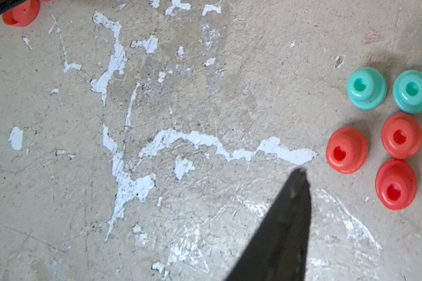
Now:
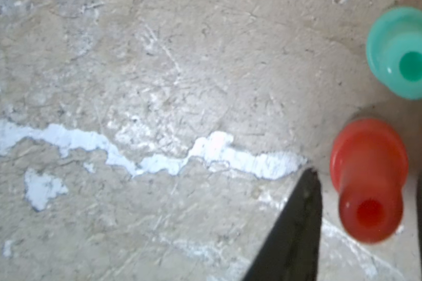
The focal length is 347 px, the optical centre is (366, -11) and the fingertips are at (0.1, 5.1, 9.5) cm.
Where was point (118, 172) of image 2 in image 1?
[220, 158]
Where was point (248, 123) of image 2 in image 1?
[288, 132]
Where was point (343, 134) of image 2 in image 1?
[335, 138]
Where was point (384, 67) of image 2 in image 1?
[356, 101]
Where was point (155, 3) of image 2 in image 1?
[250, 68]
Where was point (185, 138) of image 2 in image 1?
[256, 140]
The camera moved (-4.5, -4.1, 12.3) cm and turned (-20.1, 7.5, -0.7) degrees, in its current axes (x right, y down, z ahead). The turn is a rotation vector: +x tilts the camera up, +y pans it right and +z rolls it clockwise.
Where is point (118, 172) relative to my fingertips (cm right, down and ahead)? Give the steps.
Same point in image 1: (220, 158)
Lens distortion: small
Corrected for the turn = (220, 158) rotated by (20.1, -7.5, 0.7) degrees = (180, 28)
Shift in y = 28 - 172 = -144 px
Pixels from centre = 28 - (-11) = 39 px
Depth = (focal length * move down - pixels from centre * move ahead) / shift = (347 * (-4.1) - 39 * 12.3) / (-144) = (-1422.7 - 479.7) / (-144) = -1902.4 / (-144) = 13.2 cm
Right of the camera ~ -9.5 cm
Down from the camera ~ 6.5 cm
From the fingertips = (right, down, depth) - fingertips = (-9.5, 6.5, 13.2) - (0.1, 5.1, 9.5) = (-9.6, 1.4, 3.7) cm
Would closing now pinch that exact spot? no
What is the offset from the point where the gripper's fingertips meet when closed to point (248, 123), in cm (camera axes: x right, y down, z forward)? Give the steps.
Same point in image 1: (288, 132)
Lens distortion: small
Corrected for the turn = (288, 132) rotated by (20.1, -7.5, 0.7) degrees = (245, 4)
Shift in y = 4 - 123 = -119 px
Pixels from centre = 4 - (-11) = 15 px
Depth = (focal length * move down - pixels from centre * move ahead) / shift = (347 * (-4.1) - 15 * 12.3) / (-119) = (-1422.7 - 184.5) / (-119) = -1607.2 / (-119) = 13.5 cm
Right of the camera ~ -4.6 cm
Down from the camera ~ 4.8 cm
From the fingertips = (right, down, depth) - fingertips = (-4.6, 4.8, 13.5) - (0.1, 5.1, 9.5) = (-4.7, -0.3, 4.0) cm
Would closing now pinch that exact spot? no
